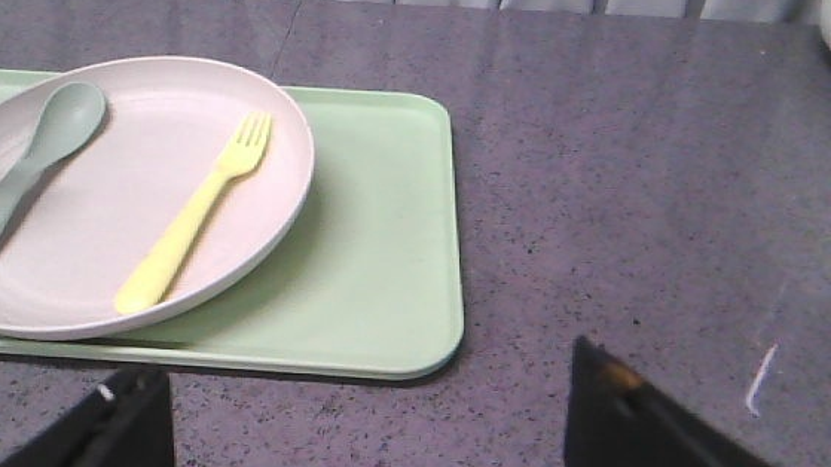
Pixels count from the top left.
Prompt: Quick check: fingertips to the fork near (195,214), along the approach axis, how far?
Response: 11.9 in

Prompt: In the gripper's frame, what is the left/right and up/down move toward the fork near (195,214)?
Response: 3.8 in left, then 3.2 in down

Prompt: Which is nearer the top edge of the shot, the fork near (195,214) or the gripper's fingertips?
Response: the fork near (195,214)

